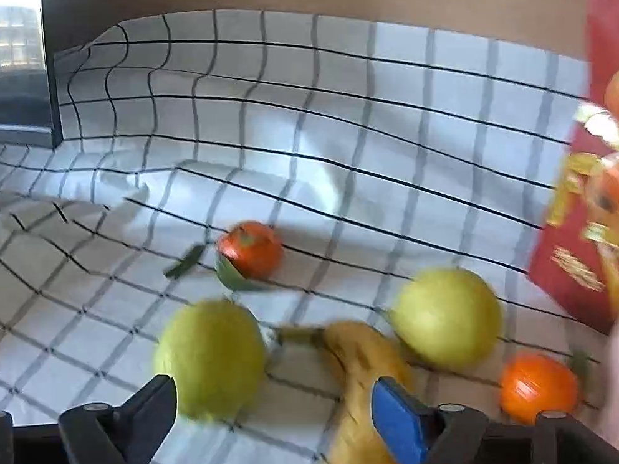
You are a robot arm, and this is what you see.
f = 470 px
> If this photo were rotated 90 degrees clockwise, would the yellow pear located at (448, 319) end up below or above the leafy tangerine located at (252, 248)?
below
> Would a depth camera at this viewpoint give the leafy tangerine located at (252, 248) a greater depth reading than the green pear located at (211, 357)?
yes
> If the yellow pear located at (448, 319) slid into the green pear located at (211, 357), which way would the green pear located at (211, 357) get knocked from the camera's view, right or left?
left
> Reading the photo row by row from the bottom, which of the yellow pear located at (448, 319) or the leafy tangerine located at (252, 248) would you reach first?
the yellow pear
